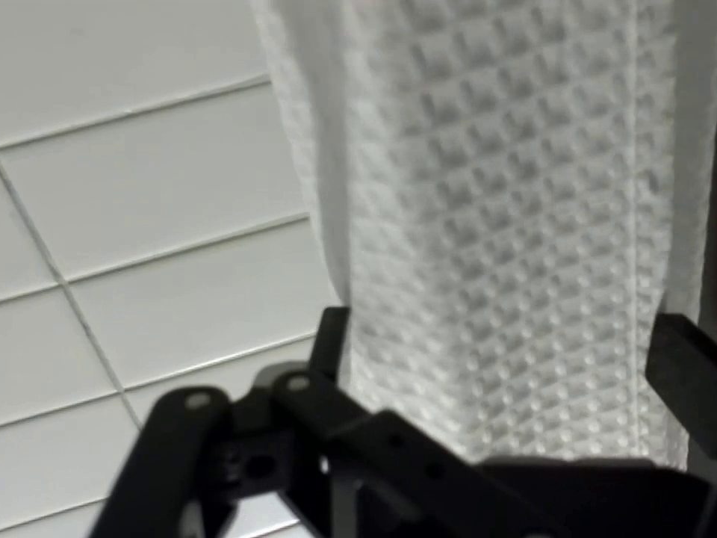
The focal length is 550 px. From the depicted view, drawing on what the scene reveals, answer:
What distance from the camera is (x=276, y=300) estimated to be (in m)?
0.320

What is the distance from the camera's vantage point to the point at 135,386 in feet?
1.099

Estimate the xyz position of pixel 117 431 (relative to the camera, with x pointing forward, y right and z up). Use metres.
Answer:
(0.346, -0.146, -0.099)

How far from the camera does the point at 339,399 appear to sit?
108 mm

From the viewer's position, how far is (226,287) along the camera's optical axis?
1.030ft

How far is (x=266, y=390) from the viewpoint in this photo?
119mm

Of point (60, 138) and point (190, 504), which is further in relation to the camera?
point (60, 138)

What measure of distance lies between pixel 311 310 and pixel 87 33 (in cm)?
17.5

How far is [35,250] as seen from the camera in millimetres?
295

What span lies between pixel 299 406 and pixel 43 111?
9.24 inches

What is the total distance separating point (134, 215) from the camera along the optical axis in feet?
0.963

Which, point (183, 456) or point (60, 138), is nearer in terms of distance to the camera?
point (183, 456)

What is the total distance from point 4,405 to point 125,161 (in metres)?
0.165

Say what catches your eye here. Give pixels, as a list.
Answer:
- waffle-textured white curtain (519, 209)

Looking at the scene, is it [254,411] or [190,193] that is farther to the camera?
[190,193]

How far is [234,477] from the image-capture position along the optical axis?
0.366 ft

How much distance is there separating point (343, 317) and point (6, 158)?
0.718 feet

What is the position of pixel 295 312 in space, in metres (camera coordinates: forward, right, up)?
(0.324, -0.036, -0.026)
